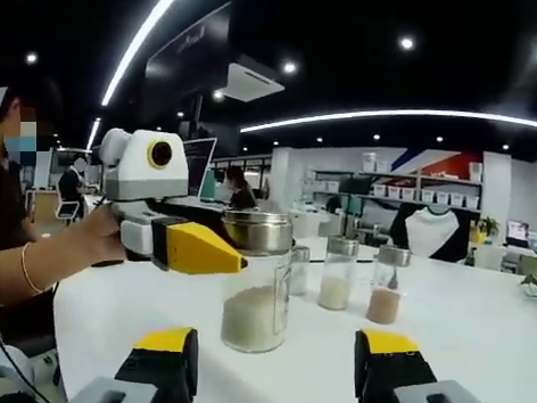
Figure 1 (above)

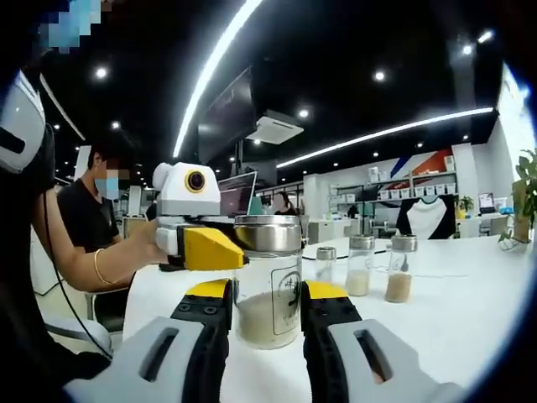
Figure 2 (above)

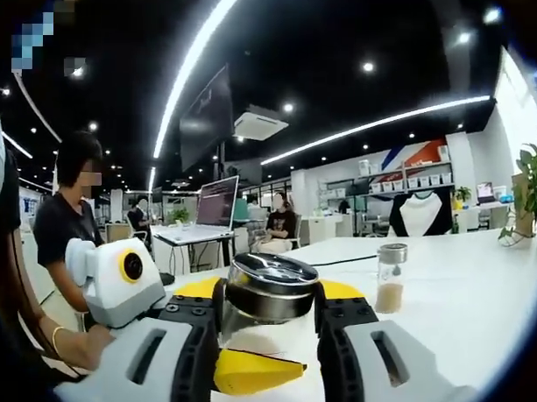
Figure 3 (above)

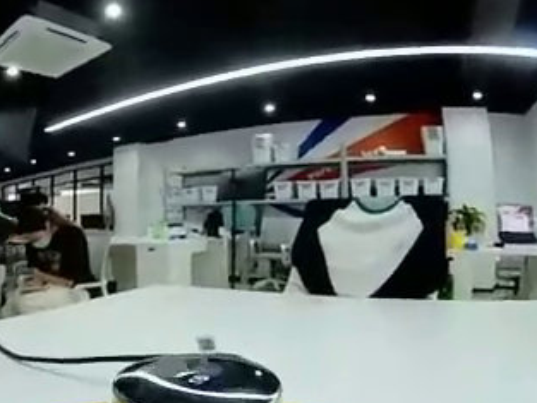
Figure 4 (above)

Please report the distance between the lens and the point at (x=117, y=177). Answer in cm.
about 514.6 cm
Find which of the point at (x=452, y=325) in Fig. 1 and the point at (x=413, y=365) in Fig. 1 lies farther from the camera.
the point at (x=452, y=325) in Fig. 1
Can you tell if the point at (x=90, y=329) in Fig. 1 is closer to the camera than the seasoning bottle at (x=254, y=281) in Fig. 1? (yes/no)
no
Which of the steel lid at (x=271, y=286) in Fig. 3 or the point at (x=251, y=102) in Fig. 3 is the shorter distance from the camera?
the steel lid at (x=271, y=286) in Fig. 3
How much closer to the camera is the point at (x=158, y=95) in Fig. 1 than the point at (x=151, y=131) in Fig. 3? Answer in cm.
240.3 cm
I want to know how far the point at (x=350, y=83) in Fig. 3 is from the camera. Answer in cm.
about 241.7 cm
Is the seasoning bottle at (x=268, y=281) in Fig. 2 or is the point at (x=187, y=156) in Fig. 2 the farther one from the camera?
the point at (x=187, y=156) in Fig. 2
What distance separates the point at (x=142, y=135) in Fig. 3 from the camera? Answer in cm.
about 335.6 cm
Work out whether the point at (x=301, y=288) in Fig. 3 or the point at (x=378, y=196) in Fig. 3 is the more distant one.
the point at (x=378, y=196) in Fig. 3
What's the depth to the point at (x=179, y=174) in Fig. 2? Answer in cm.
about 18.1 cm
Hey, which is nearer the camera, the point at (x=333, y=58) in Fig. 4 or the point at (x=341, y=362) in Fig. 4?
the point at (x=341, y=362) in Fig. 4
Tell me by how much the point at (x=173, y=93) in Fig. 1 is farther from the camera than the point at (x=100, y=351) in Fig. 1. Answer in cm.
about 63.5 cm
